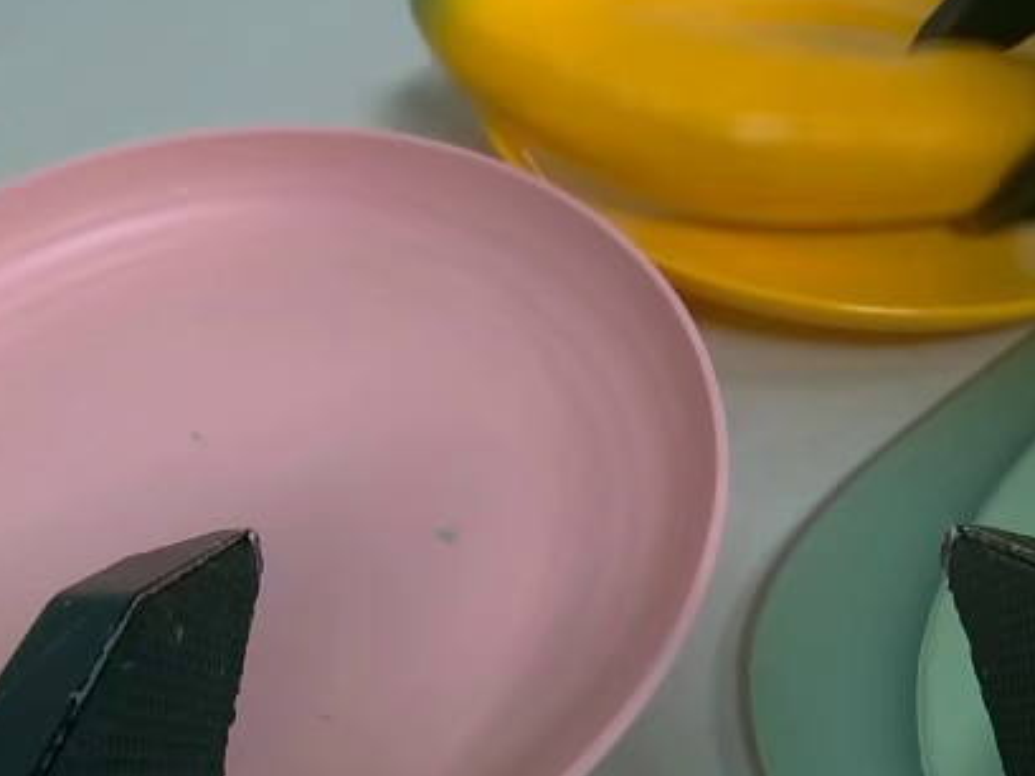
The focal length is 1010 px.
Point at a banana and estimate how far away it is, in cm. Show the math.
Location: (802, 128)
Edges: (435, 53), (1008, 166)
Apparent span = sqrt((1008 - 435)^2 + (166 - 53)^2) = 584 px
True span ≈ 14.2 cm
Depth = focal length * true span / apparent span = 1010 * 14.2 / 584 = 24.6 cm
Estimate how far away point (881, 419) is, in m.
0.21
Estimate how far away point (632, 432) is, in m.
0.20
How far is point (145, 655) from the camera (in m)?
0.08
